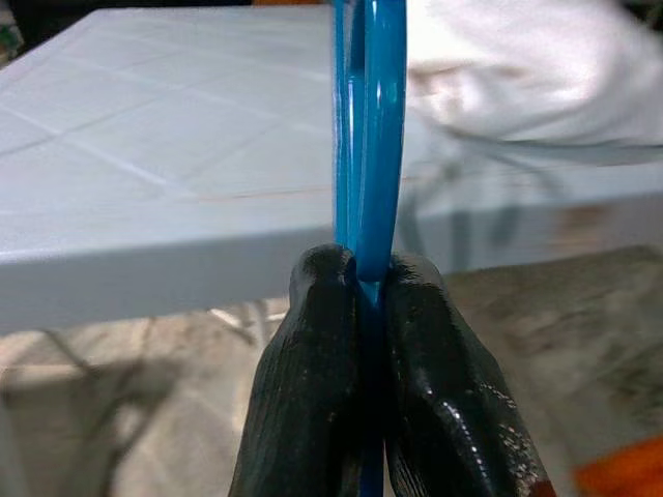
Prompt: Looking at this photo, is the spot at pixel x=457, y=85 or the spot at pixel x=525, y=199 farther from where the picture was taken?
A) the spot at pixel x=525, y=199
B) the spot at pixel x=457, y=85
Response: B

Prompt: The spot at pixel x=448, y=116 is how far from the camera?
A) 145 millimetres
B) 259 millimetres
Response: B

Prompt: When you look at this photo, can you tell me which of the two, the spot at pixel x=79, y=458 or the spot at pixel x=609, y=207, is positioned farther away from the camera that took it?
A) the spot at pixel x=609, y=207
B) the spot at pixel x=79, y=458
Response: B

